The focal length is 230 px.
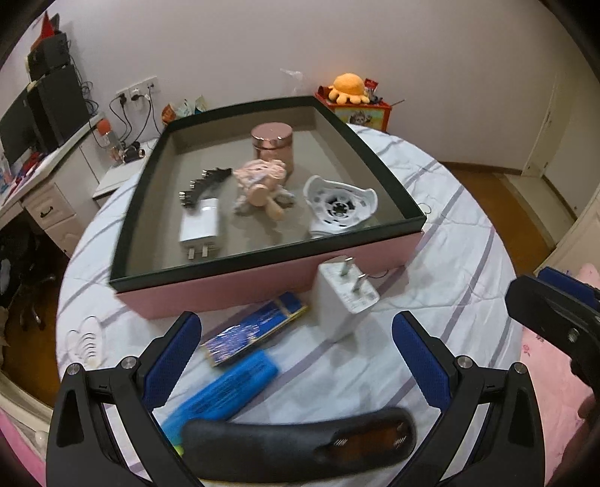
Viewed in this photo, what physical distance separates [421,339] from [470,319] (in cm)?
12.8

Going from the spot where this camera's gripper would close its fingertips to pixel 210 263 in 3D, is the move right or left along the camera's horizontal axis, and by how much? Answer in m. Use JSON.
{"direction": "left", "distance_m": 0.050}

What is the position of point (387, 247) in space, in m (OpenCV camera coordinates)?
(0.069, 0.001, 0.161)

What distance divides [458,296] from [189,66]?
1.234 metres

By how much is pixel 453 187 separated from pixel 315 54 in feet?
3.312

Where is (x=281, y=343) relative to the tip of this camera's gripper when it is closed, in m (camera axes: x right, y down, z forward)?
(-0.009, 0.035, 0.025)

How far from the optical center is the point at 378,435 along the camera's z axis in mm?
103

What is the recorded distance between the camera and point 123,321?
15.9cm

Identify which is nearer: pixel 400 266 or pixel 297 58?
pixel 400 266

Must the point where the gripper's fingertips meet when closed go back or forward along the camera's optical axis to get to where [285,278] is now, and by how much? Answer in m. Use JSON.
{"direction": "forward", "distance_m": 0.027}

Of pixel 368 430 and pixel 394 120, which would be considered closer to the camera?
pixel 368 430

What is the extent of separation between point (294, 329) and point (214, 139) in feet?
1.013

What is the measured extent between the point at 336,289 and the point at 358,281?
15mm

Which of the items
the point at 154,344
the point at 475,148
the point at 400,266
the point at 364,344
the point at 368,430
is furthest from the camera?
the point at 475,148

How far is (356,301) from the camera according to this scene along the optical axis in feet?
0.419

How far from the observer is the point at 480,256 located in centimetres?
19.1

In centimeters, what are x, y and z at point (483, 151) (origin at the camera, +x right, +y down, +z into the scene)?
(167.8, -84.4, 141.1)

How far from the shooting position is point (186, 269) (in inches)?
5.08

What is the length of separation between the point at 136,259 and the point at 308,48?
114.4 centimetres

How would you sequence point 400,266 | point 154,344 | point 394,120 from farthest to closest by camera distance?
point 394,120 > point 400,266 > point 154,344

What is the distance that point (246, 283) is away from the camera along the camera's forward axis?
0.151 metres

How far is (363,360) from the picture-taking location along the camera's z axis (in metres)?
0.145

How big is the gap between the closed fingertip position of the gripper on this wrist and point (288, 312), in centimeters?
3.1

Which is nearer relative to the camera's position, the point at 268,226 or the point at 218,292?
the point at 218,292

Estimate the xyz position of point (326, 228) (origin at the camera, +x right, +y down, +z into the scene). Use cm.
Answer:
(2.4, -1.4, 17.2)

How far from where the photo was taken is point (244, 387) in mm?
128

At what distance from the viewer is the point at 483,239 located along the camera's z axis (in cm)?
20.4
